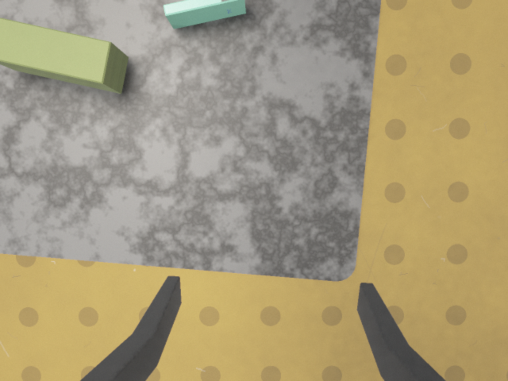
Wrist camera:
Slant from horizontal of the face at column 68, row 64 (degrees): 0
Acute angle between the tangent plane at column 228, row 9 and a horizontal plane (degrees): 90
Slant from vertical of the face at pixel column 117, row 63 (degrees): 0
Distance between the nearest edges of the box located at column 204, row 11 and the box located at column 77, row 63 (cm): 4
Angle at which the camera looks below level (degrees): 87
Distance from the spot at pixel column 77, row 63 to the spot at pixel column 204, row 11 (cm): 9
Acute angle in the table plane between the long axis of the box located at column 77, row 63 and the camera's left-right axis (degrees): 12
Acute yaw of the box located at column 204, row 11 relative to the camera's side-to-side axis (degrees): 12
